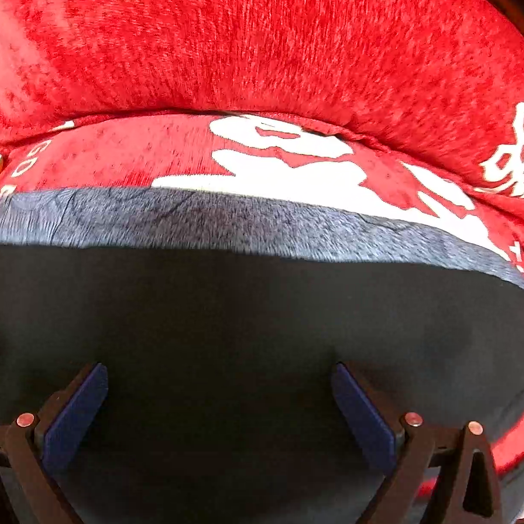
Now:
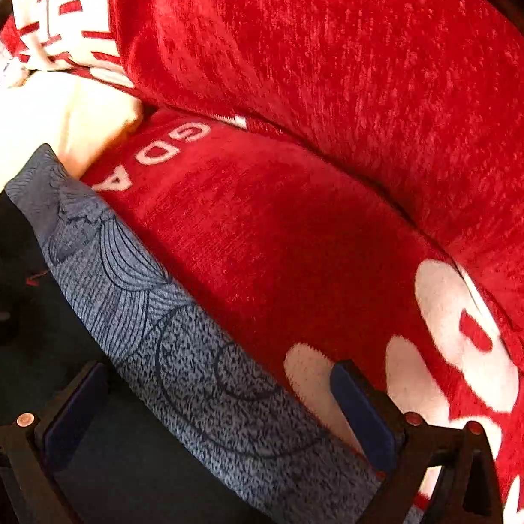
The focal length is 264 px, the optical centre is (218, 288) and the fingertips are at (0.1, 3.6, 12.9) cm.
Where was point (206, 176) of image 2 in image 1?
[62, 154]
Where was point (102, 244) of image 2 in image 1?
[16, 203]
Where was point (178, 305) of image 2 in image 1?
[75, 191]
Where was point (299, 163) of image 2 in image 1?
[114, 122]
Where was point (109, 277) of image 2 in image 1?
[28, 210]
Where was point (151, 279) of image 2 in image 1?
[54, 193]
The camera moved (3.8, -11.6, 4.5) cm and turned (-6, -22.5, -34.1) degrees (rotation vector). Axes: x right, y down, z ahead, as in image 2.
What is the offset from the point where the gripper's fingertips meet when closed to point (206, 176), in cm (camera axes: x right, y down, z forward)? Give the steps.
Same point in image 1: (62, 154)
Lens distortion: too large to triangulate
Depth by eye ≈ 16.0 cm
Right of the camera ≈ -0.8 cm
Down from the camera ≈ -7.2 cm
From the fingertips = (right, down, depth) - fingertips = (-0.8, -7.2, 16.0) - (0.1, 3.6, 12.9) = (-0.9, -10.8, 3.1) cm
Would the fingertips close on that exact spot? no
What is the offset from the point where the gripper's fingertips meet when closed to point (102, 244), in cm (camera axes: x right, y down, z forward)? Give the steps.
Same point in image 1: (16, 203)
Lens distortion: too large to triangulate
Depth by eye ≈ 13.4 cm
Right of the camera ≈ -6.4 cm
Down from the camera ≈ -2.4 cm
From the fingertips = (right, down, depth) - fingertips = (-6.4, -2.4, 13.4) - (0.1, 3.6, 12.9) = (-6.5, -6.0, 0.5) cm
Would the fingertips close on that exact spot? no
